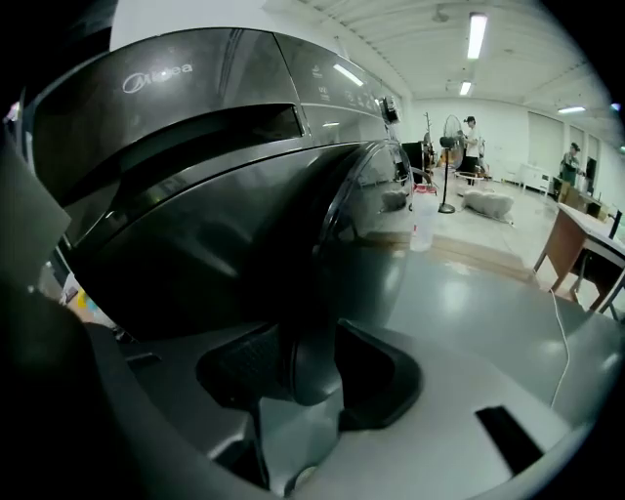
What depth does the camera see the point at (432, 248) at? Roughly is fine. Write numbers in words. One hundred six centimetres.
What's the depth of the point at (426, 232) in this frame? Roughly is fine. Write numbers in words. Ninety-eight centimetres.
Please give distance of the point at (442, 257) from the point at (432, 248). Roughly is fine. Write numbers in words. Fifteen centimetres.
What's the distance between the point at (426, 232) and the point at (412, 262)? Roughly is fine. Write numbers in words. Twenty-nine centimetres.
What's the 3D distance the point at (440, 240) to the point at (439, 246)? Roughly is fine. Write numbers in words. Fifteen centimetres.
